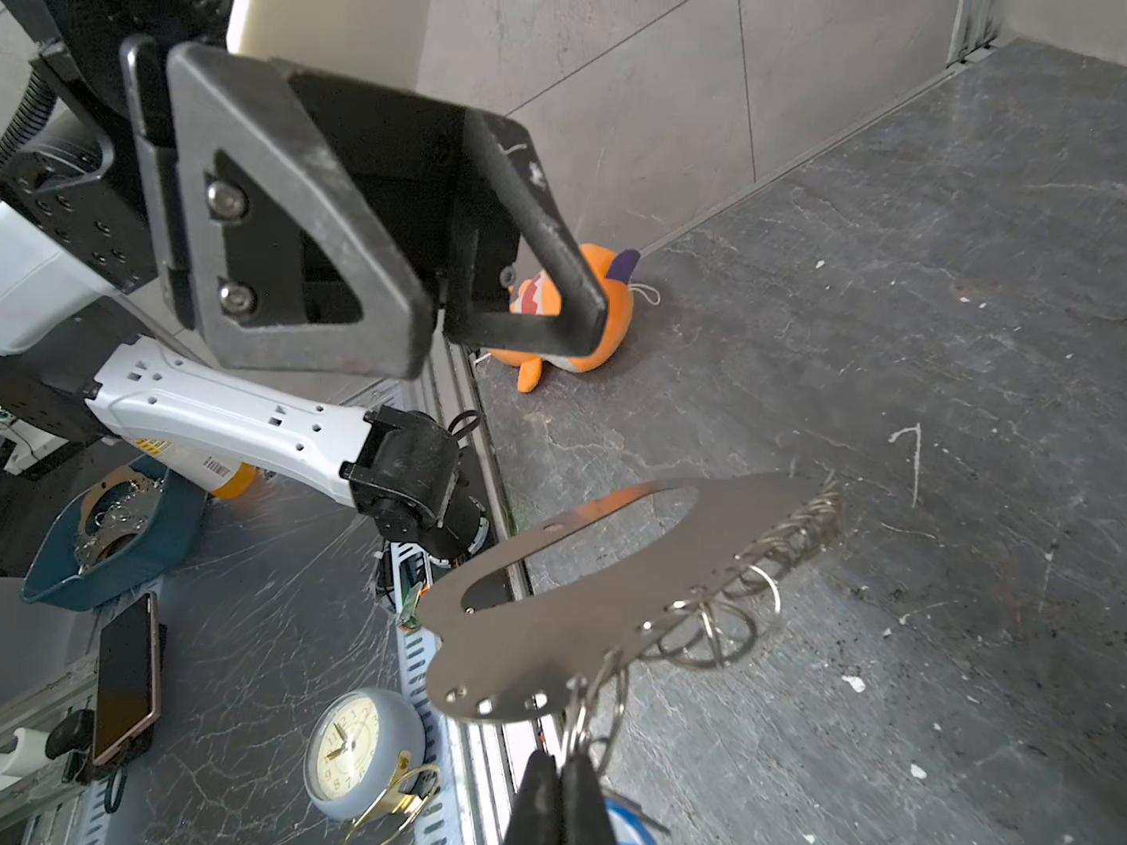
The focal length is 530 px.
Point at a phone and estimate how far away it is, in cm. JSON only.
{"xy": [126, 713], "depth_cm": 54.1}
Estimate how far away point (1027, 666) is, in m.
0.311
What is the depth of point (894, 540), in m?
0.373
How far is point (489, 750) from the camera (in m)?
0.407
